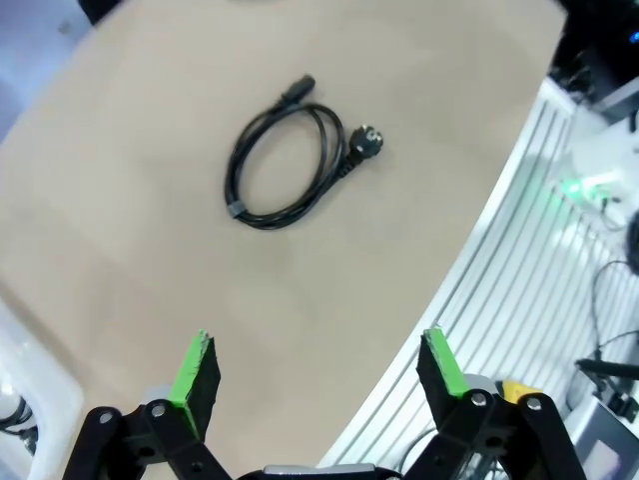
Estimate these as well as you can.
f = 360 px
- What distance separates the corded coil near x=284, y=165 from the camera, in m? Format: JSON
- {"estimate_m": 0.394}
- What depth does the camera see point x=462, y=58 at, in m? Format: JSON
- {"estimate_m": 0.439}
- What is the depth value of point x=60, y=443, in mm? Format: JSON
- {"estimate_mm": 263}
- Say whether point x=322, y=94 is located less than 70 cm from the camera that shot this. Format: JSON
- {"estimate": true}
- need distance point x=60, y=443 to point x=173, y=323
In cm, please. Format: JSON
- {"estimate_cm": 19.0}
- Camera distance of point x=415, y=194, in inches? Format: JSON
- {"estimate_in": 15.9}
